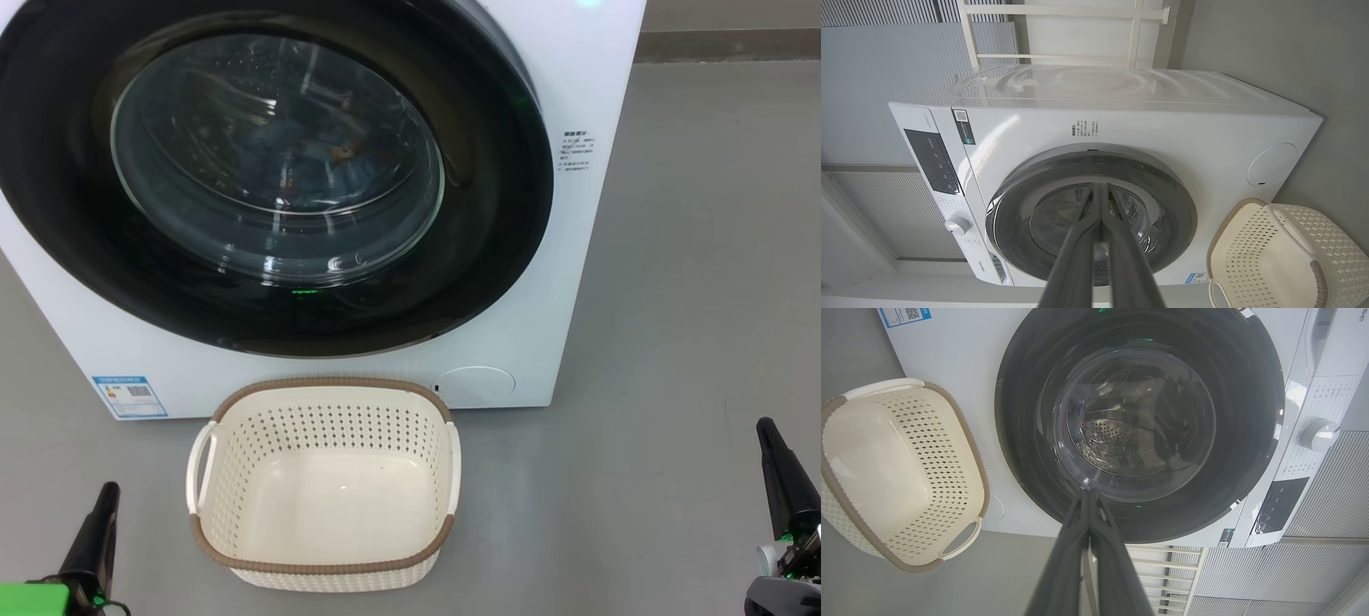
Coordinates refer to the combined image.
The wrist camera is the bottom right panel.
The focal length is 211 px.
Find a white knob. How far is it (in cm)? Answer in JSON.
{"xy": [1320, 434], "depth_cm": 31.0}
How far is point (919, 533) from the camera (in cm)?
38.5
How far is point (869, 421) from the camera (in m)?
0.34
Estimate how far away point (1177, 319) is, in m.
0.26
